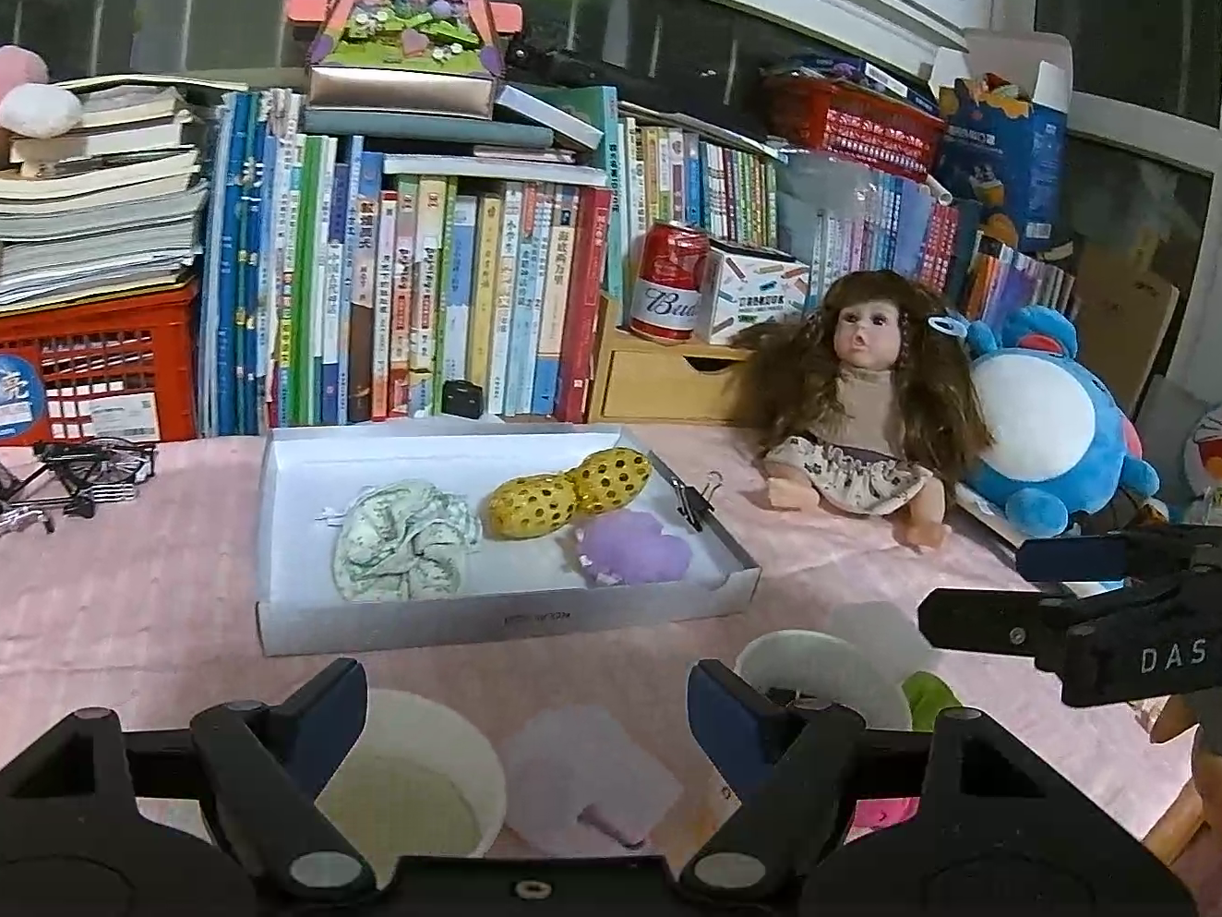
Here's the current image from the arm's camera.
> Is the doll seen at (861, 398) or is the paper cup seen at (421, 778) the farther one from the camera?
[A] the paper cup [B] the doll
B
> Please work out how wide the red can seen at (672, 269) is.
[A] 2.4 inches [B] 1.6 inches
A
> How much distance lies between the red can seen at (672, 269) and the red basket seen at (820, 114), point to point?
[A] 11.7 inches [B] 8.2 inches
A
